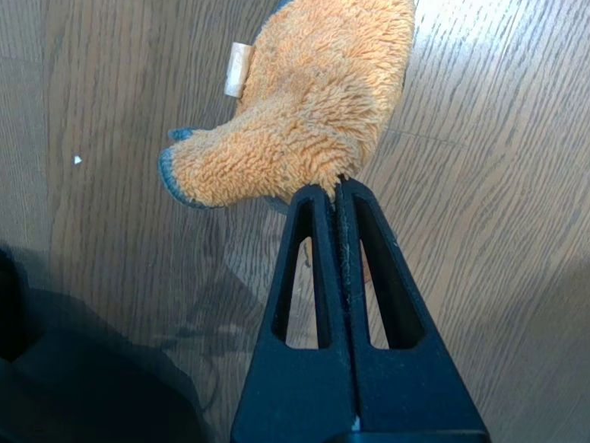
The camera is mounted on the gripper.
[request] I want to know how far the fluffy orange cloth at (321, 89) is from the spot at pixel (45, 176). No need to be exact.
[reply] Approx. 40cm.
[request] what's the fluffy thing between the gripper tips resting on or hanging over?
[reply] It's over a brown wood-grain surface.
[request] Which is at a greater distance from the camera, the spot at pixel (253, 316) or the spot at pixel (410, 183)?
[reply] The spot at pixel (253, 316).
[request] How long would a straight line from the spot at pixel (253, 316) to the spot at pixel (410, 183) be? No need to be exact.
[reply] Approx. 22cm.
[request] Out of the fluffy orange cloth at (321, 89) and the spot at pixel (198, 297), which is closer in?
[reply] The fluffy orange cloth at (321, 89).
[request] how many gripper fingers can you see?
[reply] two
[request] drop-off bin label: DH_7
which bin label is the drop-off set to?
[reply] DH_7
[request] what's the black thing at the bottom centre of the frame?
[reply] It's the gripper, with its two black fingers pointing up the image.
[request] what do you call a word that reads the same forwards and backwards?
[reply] It's called a palindrome, like "level".
